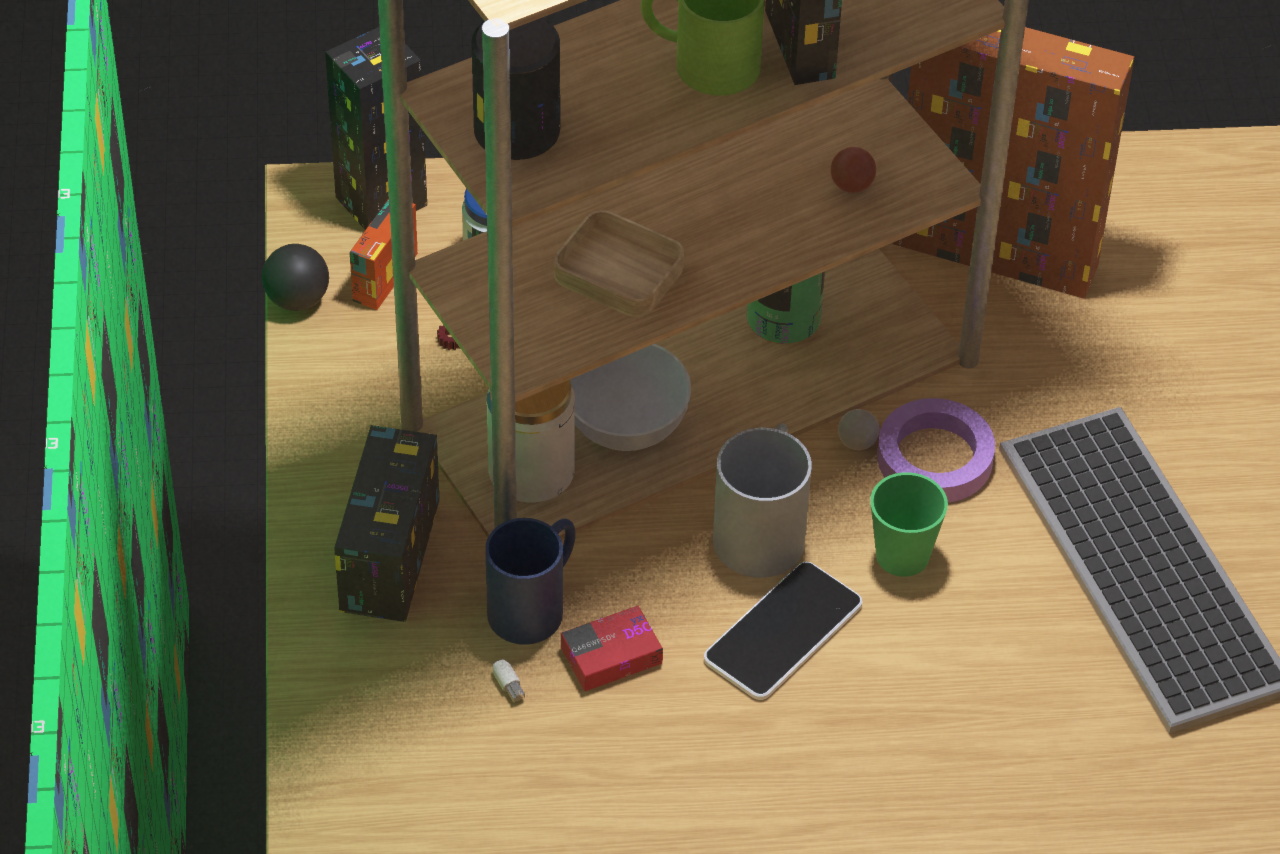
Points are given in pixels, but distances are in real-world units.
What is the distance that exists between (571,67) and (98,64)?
528 millimetres

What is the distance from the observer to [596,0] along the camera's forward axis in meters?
4.868

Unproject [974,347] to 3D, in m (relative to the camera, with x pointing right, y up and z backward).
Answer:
(0.328, 0.078, -3.409)

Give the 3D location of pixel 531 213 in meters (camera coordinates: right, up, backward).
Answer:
(-0.091, 0.179, -2.923)

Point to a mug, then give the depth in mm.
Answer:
(526, 578), 3130 mm

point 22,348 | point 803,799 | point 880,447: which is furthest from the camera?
point 22,348

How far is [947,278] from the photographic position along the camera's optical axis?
3509mm

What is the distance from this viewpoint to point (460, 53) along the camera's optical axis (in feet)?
15.733

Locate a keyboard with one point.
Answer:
(1146, 569)

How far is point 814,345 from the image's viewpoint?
3.438m

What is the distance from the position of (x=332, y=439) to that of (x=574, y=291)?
0.332m

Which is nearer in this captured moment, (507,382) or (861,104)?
(507,382)

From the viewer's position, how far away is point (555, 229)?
3222 mm

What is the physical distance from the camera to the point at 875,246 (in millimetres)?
3219

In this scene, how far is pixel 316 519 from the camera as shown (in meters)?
3.296

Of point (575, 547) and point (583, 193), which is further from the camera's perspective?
point (575, 547)

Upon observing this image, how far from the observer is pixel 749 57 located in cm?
299.5

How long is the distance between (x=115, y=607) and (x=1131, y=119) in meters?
1.981

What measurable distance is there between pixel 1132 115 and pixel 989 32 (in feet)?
5.574
